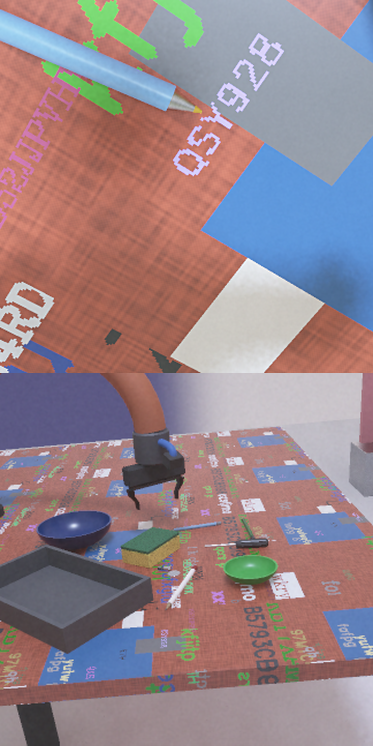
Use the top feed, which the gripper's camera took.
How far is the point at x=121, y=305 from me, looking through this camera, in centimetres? roughly 17.1 cm
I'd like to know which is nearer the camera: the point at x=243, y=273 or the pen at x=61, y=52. the pen at x=61, y=52
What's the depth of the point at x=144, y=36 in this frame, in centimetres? roughly 13.9 cm
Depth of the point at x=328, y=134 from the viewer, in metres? roughly 0.147 m
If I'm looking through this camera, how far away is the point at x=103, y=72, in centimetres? roughly 13.6 cm
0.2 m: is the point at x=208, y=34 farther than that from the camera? nope
